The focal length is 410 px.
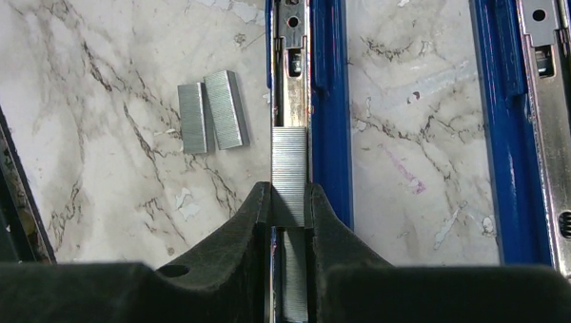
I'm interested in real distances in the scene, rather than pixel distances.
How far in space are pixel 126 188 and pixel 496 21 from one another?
18.8cm

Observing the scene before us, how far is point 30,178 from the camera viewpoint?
9.29 inches

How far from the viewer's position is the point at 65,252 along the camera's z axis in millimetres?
232

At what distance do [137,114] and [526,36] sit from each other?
0.176 meters

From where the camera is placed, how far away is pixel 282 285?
0.156 metres

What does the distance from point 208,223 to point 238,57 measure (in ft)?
0.266

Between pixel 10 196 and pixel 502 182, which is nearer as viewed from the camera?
pixel 502 182

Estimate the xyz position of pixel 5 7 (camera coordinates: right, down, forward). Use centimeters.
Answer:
(-15.6, -8.6, 23.2)

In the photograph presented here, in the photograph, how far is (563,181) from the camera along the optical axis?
0.133m

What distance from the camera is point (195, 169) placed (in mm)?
204

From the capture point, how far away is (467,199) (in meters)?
0.167

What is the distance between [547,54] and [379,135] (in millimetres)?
69

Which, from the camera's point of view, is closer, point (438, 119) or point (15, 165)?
point (438, 119)

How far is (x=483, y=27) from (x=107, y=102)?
18.2 centimetres

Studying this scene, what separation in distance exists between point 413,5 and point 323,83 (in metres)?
0.052

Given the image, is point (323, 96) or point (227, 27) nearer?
point (323, 96)

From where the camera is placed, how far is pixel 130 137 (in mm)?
214

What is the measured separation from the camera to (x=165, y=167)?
0.209 m

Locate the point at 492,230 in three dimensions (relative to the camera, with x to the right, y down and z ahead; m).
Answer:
(0.085, 0.028, 0.165)

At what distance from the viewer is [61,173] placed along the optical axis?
0.752 ft

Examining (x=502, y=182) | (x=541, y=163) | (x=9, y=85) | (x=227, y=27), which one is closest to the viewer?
(x=541, y=163)

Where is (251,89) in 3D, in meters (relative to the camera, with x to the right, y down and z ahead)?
(-0.015, -0.033, 0.191)

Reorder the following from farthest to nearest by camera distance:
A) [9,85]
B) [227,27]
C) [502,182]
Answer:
[9,85] > [227,27] > [502,182]
